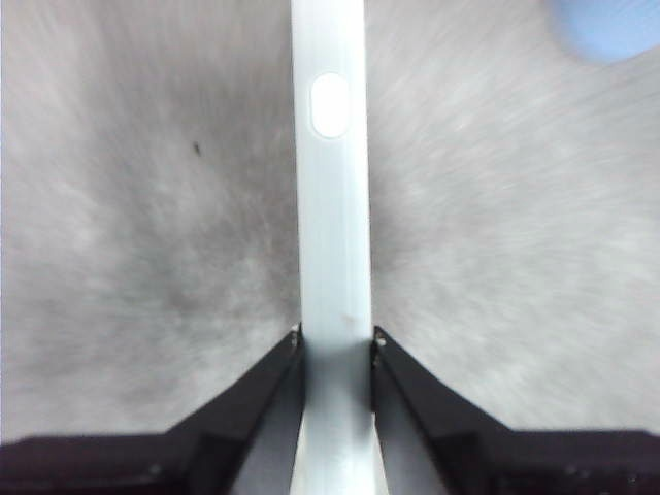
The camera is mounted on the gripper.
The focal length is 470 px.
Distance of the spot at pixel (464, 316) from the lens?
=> 201 millimetres
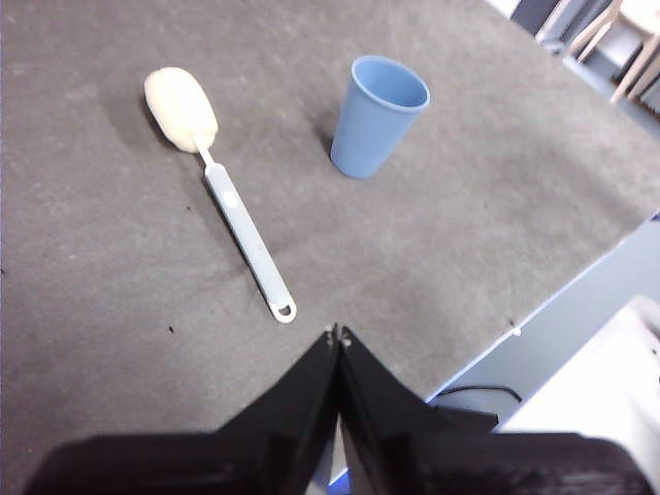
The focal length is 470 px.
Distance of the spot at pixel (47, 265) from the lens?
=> 347 millimetres
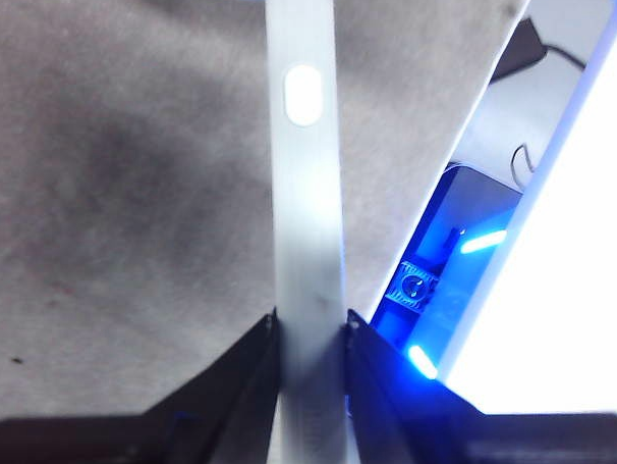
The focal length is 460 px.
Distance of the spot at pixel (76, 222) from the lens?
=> 244 millimetres
